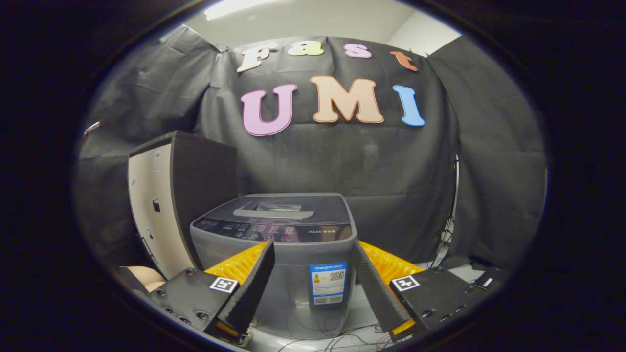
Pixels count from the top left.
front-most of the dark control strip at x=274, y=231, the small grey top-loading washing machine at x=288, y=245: the small grey top-loading washing machine
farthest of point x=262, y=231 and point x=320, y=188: point x=320, y=188
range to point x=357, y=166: 0.67 meters
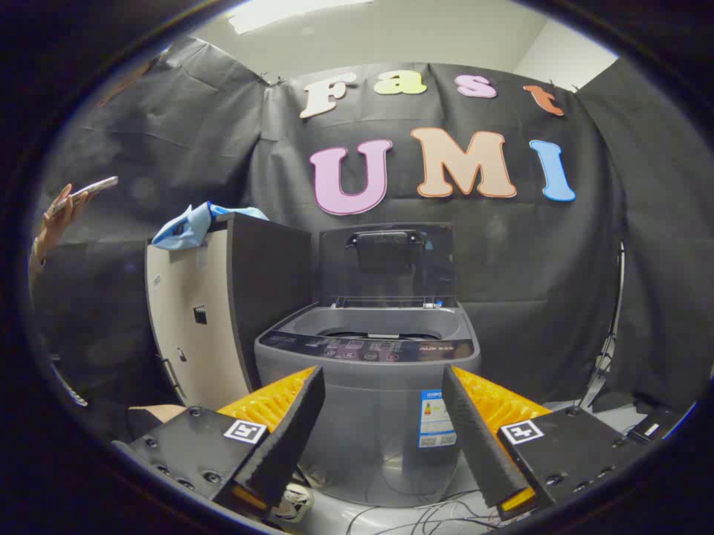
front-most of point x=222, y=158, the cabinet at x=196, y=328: the cabinet at x=196, y=328
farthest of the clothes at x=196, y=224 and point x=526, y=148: point x=526, y=148
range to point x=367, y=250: 0.74 meters
